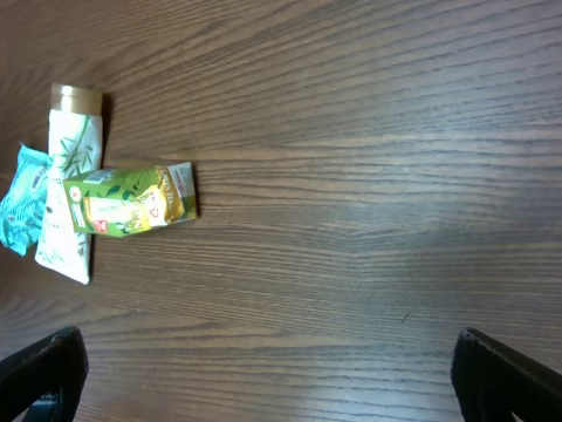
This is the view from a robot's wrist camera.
From the gripper, is the green tea packet near (125,201) toward the right or left edge of the image? -> left
Which direction, right or left, would a robot push the green tea packet near (125,201) to get it to the teal packet near (19,212)? -> left
quick one: does the tube have to move left or right to line up with the gripper? -> right
